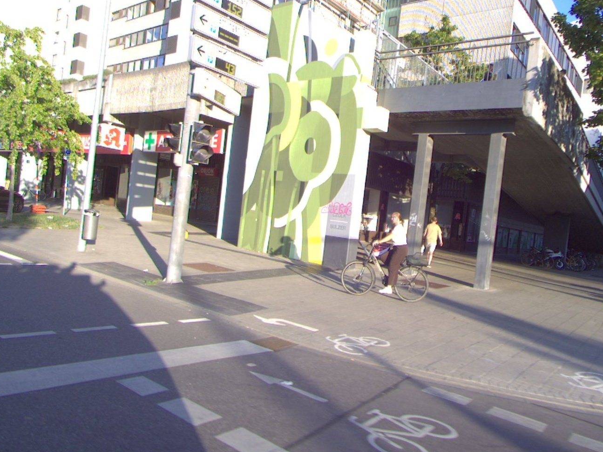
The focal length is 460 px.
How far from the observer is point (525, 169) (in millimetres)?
17825

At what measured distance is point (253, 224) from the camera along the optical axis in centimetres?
1617

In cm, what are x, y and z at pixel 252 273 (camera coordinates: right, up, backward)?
(-120, -115, -1159)

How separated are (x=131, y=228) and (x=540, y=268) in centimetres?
2019

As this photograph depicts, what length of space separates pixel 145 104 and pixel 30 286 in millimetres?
13956

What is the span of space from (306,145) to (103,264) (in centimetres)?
684

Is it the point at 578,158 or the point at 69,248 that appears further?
the point at 578,158

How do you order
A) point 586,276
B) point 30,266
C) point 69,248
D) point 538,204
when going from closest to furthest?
point 30,266 < point 69,248 < point 586,276 < point 538,204

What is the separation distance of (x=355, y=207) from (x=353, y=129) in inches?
88.4

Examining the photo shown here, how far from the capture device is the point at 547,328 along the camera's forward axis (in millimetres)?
8230

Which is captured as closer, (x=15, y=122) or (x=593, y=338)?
(x=593, y=338)

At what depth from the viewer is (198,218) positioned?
2931cm

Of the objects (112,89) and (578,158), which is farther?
(112,89)

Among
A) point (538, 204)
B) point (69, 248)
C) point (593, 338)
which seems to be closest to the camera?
point (593, 338)

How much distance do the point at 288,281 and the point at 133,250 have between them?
5.58 meters

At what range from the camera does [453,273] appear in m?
15.4

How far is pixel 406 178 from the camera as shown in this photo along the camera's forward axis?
29.0 meters

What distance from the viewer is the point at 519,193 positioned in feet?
72.0

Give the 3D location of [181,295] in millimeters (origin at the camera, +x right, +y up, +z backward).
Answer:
(-2168, -1220, -8625)

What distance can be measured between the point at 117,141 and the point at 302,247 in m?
12.6

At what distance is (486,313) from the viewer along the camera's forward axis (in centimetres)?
914

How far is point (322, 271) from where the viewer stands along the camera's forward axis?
13092 millimetres

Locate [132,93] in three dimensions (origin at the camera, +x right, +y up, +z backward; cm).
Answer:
(-743, 568, -2121)
